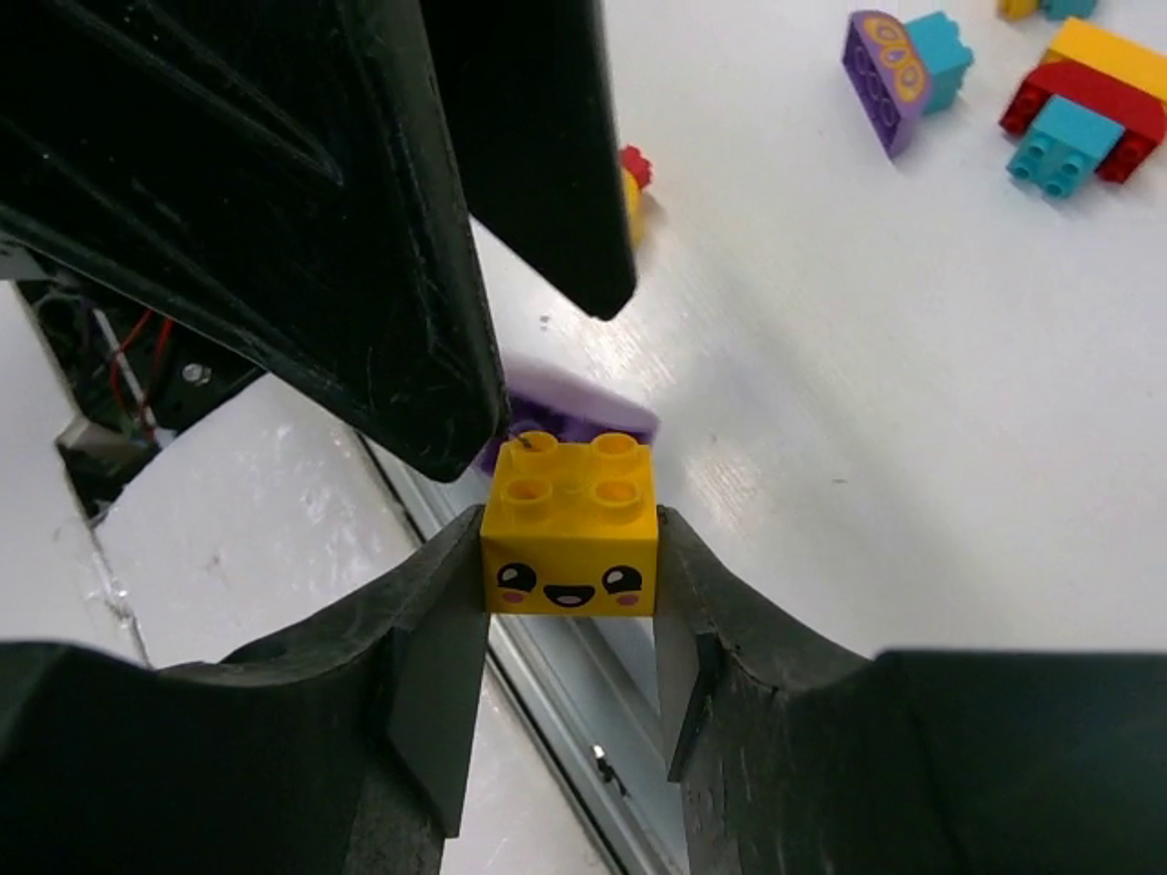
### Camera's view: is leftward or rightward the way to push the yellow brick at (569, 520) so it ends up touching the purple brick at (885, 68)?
rightward

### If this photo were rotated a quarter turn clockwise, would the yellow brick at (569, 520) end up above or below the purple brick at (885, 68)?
above

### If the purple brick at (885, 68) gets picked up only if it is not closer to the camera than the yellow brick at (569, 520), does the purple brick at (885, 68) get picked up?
yes

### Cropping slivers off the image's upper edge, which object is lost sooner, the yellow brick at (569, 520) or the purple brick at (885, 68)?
the purple brick

